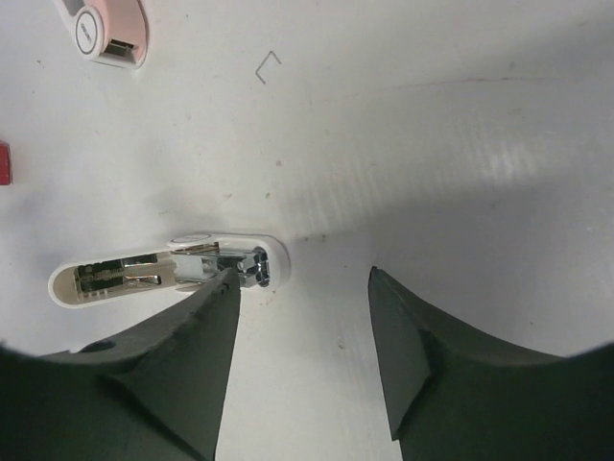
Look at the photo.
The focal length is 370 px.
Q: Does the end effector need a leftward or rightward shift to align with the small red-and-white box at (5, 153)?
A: My answer: left.
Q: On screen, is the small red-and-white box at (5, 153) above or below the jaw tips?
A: The small red-and-white box at (5, 153) appears above the jaw tips in the picture.
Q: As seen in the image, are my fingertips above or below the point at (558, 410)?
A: The fingertips appear above the point at (558, 410) in the image.
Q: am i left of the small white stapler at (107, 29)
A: Nope
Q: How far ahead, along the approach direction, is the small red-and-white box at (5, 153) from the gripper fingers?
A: 7.7 inches.
